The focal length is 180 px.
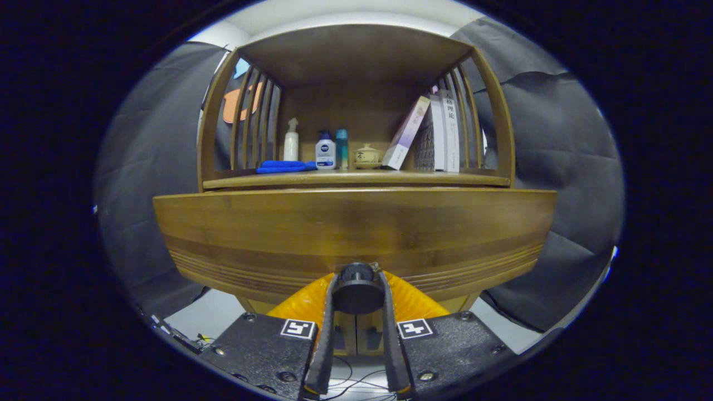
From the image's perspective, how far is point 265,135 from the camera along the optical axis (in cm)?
43.6

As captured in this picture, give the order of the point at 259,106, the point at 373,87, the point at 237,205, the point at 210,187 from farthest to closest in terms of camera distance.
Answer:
the point at 373,87 > the point at 259,106 > the point at 210,187 > the point at 237,205

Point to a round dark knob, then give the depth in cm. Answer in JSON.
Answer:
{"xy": [357, 288], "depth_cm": 9.8}

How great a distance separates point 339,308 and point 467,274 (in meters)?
0.132

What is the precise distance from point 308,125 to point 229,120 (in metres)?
0.695

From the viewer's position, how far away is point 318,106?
0.504 metres

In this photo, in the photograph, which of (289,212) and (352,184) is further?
(352,184)

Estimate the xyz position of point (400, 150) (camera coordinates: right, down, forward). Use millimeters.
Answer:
(91, -140, 392)

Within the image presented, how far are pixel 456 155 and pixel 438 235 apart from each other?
0.344 m

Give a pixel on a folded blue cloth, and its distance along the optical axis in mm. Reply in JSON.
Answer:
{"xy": [285, 166], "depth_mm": 414}

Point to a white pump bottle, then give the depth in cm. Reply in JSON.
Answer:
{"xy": [291, 140], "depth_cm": 48.7}

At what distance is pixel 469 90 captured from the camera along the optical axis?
27.6 cm

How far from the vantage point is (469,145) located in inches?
13.68

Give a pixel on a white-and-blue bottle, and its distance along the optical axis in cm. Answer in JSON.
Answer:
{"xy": [325, 151], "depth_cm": 50.4}

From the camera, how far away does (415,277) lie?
14.4 cm

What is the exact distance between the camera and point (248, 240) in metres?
0.132

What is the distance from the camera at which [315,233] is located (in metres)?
0.133

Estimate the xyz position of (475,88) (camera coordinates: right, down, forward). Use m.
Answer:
(0.681, -0.782, 0.670)

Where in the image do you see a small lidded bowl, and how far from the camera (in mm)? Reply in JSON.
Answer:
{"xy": [367, 155], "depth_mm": 479}

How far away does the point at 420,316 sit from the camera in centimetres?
7.1

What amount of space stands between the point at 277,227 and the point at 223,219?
6.0 cm

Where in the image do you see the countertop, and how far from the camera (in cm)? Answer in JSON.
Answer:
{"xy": [356, 179], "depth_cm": 22.0}

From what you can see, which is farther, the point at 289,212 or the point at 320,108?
the point at 320,108
